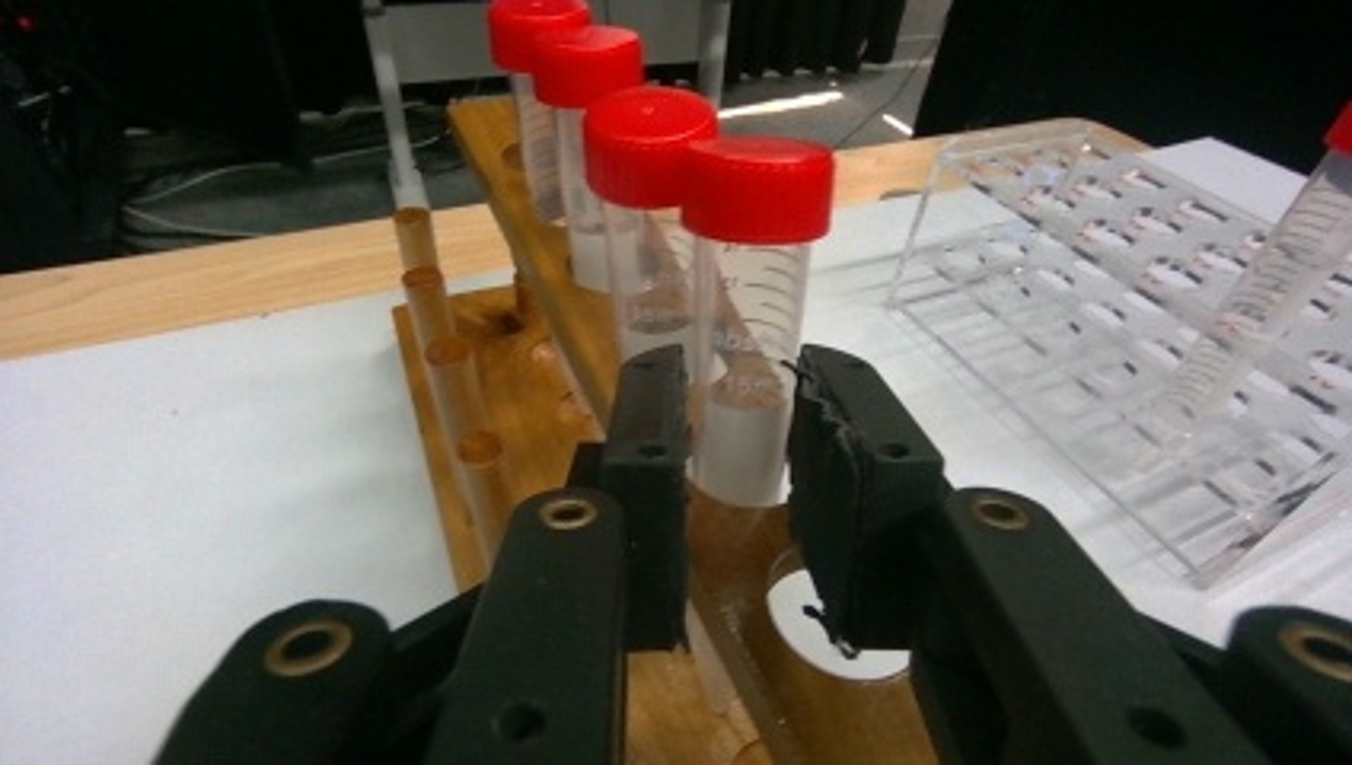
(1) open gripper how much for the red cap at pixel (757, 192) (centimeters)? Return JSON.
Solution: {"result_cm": 1.6}
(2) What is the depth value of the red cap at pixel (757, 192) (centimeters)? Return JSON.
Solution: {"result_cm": 7.8}
